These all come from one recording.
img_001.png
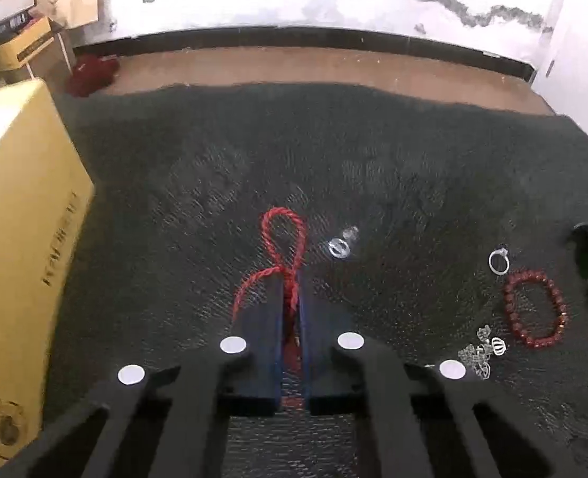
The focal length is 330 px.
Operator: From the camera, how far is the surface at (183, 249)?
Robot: 0.207 m
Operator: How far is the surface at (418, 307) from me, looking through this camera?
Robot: 0.192 m
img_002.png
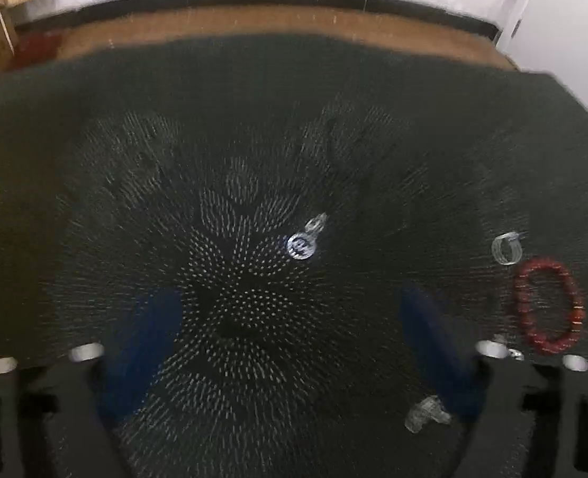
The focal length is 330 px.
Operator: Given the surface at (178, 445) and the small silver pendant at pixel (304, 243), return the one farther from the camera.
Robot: The small silver pendant at pixel (304, 243)
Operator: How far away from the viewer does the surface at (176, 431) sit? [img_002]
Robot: 0.111 m
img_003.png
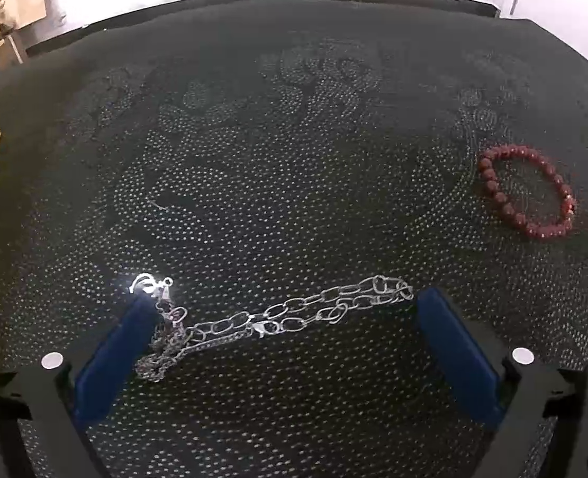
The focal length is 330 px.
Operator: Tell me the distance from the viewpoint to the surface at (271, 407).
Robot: 0.100 m
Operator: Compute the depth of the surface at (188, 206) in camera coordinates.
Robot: 0.138 m
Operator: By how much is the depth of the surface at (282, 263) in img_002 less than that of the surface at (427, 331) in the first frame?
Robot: 0.032 m
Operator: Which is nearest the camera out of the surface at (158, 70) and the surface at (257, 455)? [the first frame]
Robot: The surface at (257, 455)
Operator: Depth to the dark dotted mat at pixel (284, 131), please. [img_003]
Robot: 0.161 m
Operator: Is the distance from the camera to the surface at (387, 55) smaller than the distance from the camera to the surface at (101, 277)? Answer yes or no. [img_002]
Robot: No
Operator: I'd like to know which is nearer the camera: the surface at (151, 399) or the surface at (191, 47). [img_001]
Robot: The surface at (151, 399)
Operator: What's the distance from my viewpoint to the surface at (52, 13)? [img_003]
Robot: 0.905 m
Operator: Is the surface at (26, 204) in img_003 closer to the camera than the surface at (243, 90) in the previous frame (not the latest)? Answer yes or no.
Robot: Yes
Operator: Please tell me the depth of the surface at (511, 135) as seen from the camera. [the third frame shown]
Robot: 0.166 m
